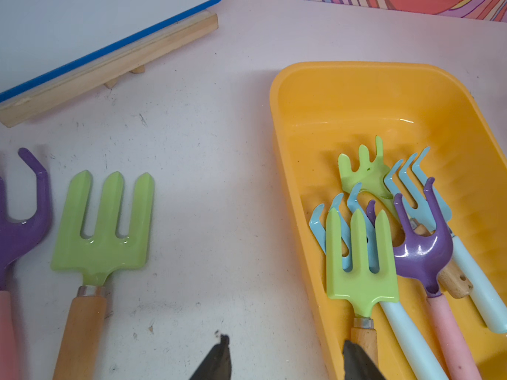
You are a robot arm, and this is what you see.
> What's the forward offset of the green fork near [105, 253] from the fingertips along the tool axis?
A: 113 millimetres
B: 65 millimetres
A
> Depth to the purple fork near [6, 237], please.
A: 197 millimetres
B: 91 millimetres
A
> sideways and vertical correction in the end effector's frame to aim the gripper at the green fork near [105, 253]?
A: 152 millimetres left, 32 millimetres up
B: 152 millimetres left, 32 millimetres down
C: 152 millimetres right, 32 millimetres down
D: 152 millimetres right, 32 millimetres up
B
